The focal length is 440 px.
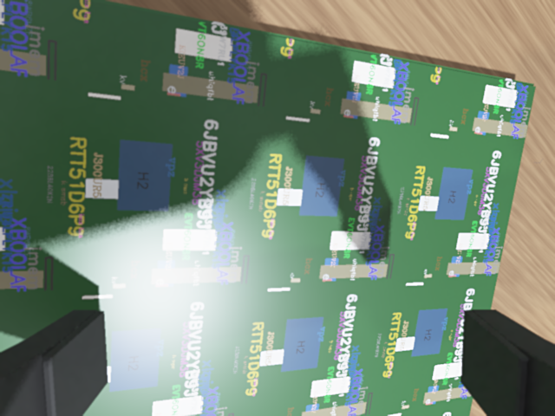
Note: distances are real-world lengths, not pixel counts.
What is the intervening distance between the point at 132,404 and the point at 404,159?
0.384ft

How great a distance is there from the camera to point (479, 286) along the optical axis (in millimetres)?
177

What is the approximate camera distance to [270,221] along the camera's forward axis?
0.451 ft

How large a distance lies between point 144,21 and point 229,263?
0.071m

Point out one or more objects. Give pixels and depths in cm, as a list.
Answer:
- book (250, 210): 13.4 cm

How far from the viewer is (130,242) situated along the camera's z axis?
0.123 meters

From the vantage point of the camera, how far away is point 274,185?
0.136 metres

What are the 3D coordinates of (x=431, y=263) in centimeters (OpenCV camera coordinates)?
(5.8, 2.1, 16.5)

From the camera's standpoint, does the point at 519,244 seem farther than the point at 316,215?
Yes

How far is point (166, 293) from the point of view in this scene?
130 mm

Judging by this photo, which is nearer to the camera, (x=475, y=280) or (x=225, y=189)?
(x=225, y=189)

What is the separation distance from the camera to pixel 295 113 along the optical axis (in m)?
0.133

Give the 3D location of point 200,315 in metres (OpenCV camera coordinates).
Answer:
(-0.024, 0.033, 0.135)

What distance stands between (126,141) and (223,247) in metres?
0.041

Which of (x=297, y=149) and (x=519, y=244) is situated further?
(x=519, y=244)

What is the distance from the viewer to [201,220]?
0.425 feet

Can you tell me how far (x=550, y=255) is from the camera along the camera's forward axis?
0.204m
